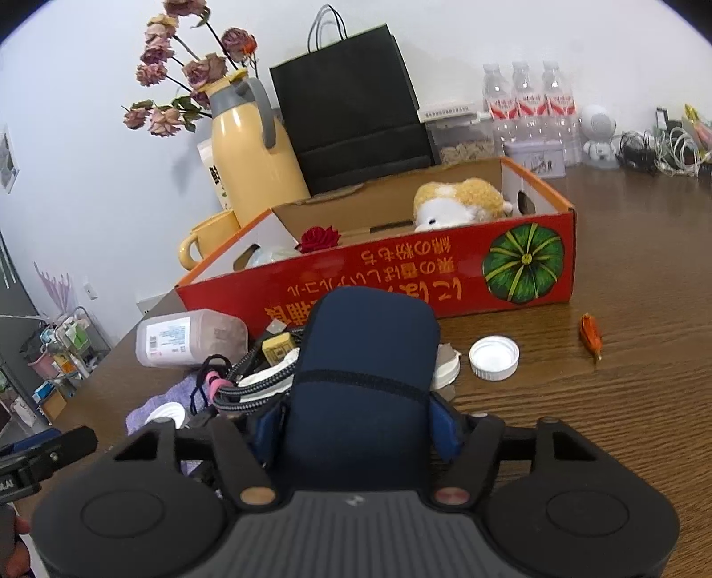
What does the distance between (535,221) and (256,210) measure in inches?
17.94

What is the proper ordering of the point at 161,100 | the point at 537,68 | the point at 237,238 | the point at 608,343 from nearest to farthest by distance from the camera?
1. the point at 608,343
2. the point at 237,238
3. the point at 537,68
4. the point at 161,100

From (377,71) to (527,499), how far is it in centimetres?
61.6

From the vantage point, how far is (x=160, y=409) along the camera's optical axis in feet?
0.698

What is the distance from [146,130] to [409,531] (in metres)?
1.101

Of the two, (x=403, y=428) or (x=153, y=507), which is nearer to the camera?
(x=153, y=507)

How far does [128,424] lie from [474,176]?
45.5 centimetres

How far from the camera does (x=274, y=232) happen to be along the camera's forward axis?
0.432 meters

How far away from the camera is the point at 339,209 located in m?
0.429

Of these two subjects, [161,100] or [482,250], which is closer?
[482,250]

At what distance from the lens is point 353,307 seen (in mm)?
155

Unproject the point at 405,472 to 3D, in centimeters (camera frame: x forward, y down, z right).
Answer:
(11.0, 5.5, 1.8)

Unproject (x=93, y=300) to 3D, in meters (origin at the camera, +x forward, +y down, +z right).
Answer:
(1.279, -0.103, -1.330)

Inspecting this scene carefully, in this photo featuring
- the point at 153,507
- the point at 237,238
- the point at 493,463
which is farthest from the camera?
the point at 237,238

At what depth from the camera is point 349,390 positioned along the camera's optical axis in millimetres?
128

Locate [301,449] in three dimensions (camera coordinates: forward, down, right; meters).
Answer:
(0.114, 0.047, -0.021)

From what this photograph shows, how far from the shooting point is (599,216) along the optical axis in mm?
303

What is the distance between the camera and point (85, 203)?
92.3cm

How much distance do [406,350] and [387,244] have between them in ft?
0.293

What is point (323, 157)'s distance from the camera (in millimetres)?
578

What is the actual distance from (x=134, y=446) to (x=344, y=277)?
7.06 inches

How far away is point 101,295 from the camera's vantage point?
122.7cm
